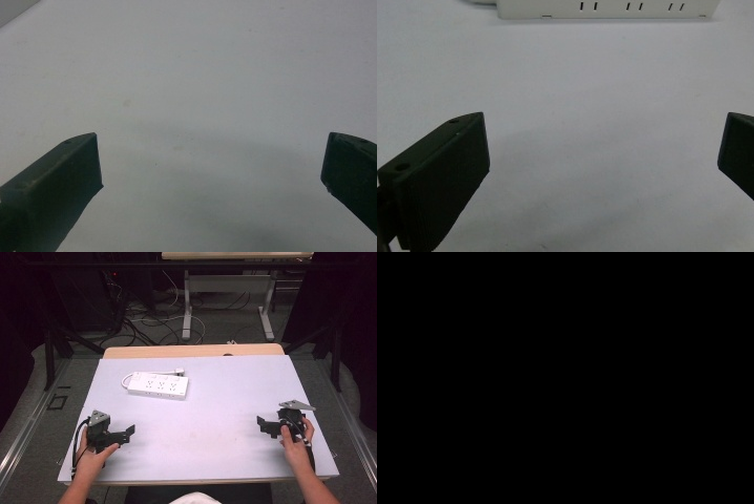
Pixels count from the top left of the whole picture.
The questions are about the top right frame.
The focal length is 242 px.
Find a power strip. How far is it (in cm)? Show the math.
Position in the image: (604, 1)
Endpoints: (474, 2), (719, 2)
Size in pixels = 719 - 474 = 245 px
Real size ≈ 23.2 cm
Distance from the camera = focal length × real size / size in pixels = 242 × 23.2 / 245 = 22.9 cm
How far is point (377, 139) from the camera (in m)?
0.13
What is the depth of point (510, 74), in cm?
17.1
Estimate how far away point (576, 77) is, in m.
0.18
